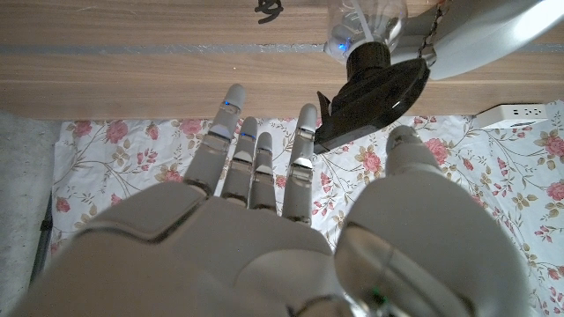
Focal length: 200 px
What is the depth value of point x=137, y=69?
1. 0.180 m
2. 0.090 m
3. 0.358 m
3. 0.358 m
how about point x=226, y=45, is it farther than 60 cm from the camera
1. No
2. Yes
1. No
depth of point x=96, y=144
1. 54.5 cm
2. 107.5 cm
1. 54.5 cm
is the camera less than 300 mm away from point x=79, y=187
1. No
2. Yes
1. No
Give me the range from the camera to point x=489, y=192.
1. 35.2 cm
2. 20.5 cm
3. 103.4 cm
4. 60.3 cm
4. 60.3 cm
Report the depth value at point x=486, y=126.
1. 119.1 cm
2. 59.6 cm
2. 59.6 cm
